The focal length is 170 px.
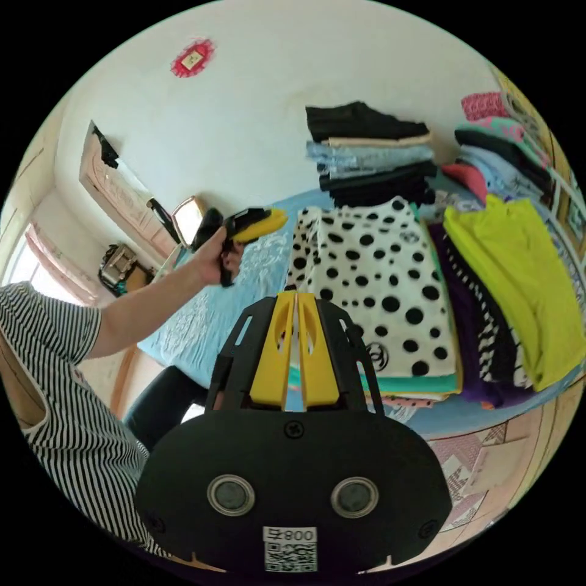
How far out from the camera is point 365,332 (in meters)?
0.251

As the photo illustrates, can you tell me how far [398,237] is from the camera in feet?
0.995

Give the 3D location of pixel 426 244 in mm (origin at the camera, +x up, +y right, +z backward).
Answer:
(103, 256, -267)

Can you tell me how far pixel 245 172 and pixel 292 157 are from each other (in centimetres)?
33.5

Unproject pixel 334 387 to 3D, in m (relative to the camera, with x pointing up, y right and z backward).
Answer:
(-0.036, 0.016, -0.063)

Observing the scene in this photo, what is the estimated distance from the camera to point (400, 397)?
24.7 centimetres

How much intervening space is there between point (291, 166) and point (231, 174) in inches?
16.79

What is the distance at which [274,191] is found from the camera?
3.358 ft

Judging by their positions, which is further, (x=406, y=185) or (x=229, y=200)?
(x=229, y=200)

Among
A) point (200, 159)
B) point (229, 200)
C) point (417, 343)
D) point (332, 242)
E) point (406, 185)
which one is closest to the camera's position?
point (417, 343)

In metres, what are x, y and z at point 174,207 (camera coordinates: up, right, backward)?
(0.830, -1.126, -1.227)

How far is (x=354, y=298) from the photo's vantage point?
292mm

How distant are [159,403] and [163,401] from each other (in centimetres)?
2.0

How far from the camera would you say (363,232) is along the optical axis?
351 mm

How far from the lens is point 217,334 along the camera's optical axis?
0.608m

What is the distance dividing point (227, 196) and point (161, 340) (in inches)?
42.76

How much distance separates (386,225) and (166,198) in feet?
5.794

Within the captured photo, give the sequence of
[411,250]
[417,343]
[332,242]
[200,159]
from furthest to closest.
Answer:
[200,159] > [332,242] > [411,250] > [417,343]

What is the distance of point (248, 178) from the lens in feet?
3.160

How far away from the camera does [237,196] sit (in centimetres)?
109.4

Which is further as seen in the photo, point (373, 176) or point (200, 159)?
point (200, 159)

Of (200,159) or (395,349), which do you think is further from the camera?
(200,159)

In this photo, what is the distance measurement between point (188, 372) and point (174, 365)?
4.88 inches
